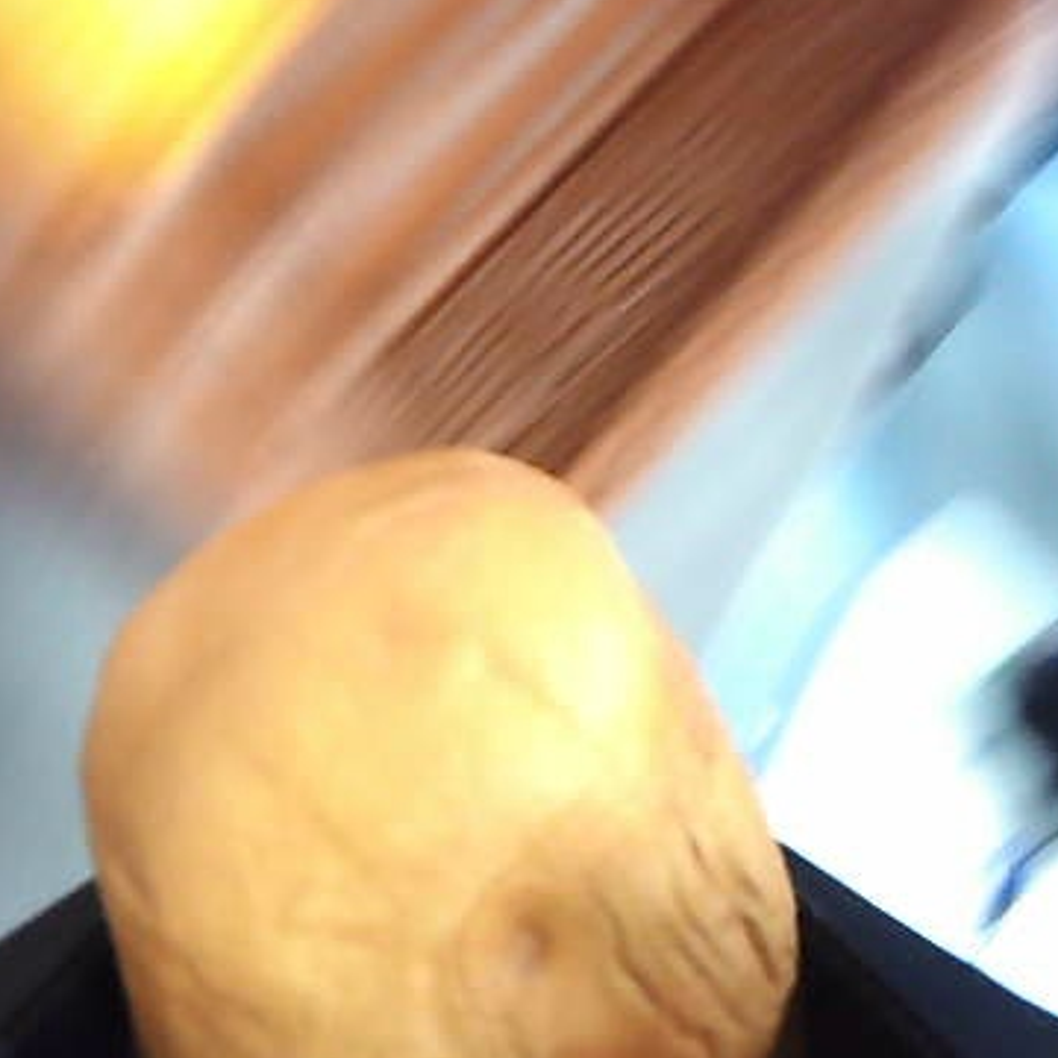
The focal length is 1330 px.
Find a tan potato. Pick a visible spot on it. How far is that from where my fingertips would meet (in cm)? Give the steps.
Where the fingertips would meet: at (459, 882), depth ≈ 13.3 cm
Tan potato: at (448, 889), depth ≈ 8.8 cm
Forward = object depth − fingertip depth = 8.8 − 13.3 = -4.5 cm
Right of the fingertips ≈ -0.1 cm
Down from the fingertips ≈ -0.9 cm
Straight-line distance = √(forward² + right² + down²) = √((-4.5)² + (-0.1)² + (-0.9)²) = 4.6 cm
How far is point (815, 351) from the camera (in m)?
0.464
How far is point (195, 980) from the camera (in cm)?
9.1
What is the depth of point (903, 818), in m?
0.423
